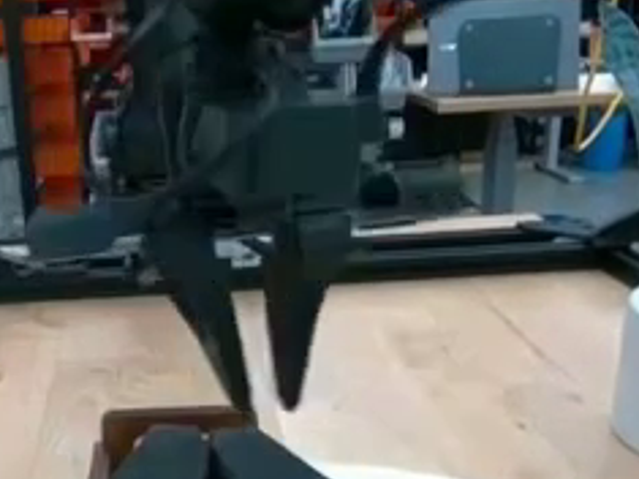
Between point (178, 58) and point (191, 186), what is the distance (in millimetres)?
52

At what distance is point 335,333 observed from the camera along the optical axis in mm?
648

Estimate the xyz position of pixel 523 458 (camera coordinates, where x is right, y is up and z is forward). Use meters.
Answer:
(0.103, -0.115, 0.491)

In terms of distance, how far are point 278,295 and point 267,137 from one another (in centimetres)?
8.3

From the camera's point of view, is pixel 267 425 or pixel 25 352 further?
pixel 25 352

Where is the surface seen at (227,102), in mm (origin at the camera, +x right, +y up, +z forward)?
(-36, 52, 344)

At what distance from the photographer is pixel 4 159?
2659 millimetres

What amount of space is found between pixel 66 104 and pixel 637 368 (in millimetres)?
2200

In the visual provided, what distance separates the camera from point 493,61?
2.12 metres

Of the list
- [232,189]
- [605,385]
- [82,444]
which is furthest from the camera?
[605,385]

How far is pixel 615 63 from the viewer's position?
0.53 metres

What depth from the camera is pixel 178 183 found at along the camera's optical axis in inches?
13.68

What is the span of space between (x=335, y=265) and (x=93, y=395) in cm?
23.9

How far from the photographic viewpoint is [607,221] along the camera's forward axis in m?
0.80

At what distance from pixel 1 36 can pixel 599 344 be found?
2183 mm

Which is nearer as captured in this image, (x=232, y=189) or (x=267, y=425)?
(x=232, y=189)

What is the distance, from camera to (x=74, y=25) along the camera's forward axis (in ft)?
7.70

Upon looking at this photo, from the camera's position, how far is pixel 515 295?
2.388ft

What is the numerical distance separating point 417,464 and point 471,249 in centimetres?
33.1

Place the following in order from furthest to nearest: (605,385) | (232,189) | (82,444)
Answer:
(605,385) > (82,444) > (232,189)

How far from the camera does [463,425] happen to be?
522mm

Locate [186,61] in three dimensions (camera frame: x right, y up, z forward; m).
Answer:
(-0.053, 0.070, 0.351)
